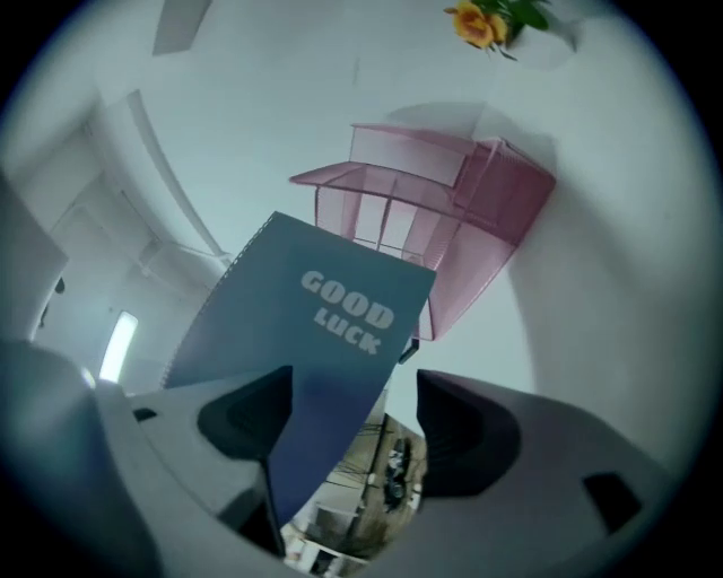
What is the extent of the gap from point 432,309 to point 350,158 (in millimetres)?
420

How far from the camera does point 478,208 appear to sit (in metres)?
0.14

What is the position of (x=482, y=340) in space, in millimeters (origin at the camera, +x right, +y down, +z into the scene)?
(172, 71, 197)

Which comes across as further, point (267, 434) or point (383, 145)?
point (383, 145)

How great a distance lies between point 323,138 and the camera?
0.39 meters

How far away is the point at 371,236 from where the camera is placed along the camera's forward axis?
507 mm

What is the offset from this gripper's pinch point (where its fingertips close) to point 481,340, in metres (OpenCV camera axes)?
(0.179, 0.018, 0.092)

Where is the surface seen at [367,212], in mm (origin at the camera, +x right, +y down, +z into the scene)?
(31, -215, 459)

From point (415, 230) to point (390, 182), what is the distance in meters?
0.29

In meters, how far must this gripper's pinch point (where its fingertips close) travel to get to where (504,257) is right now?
0.21

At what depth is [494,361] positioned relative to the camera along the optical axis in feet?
0.56

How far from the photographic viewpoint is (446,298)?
297 mm

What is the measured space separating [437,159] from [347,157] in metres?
0.25

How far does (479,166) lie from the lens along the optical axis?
0.14 meters

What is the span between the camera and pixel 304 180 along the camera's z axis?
0.17 metres

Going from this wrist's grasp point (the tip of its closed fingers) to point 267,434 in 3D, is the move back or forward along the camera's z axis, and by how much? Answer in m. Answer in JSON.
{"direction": "back", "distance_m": 0.052}

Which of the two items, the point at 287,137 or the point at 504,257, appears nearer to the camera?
the point at 504,257

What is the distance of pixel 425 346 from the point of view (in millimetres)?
353

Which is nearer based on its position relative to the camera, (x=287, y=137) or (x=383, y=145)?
(x=383, y=145)

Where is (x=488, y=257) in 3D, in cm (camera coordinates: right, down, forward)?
(17.3, -4.1, 19.0)

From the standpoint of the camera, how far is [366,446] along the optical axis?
2766 millimetres

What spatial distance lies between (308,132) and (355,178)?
1.244ft

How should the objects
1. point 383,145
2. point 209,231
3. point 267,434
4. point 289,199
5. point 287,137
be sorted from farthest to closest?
point 209,231
point 289,199
point 287,137
point 383,145
point 267,434

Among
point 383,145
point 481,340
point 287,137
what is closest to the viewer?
point 481,340

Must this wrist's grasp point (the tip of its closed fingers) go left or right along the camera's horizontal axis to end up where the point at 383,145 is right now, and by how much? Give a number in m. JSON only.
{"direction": "right", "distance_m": 0.074}

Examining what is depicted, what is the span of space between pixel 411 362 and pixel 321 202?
40.1 centimetres

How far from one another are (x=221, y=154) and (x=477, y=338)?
96.8 centimetres
